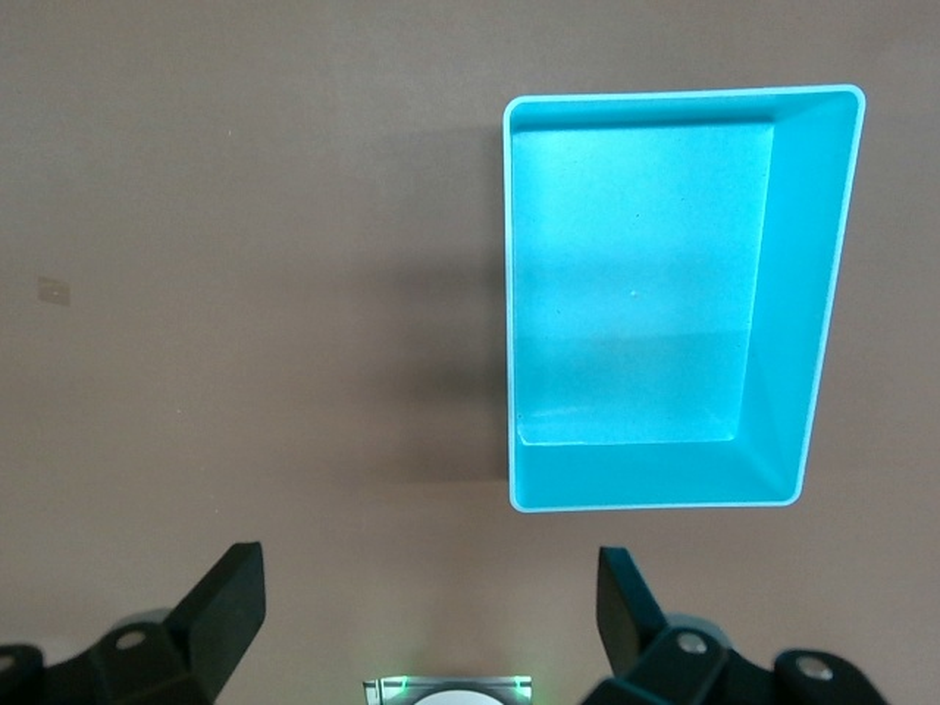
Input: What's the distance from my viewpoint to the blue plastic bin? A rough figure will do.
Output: Somewhere near 511 mm.
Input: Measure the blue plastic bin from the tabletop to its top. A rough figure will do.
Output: Its top is 94 mm up.
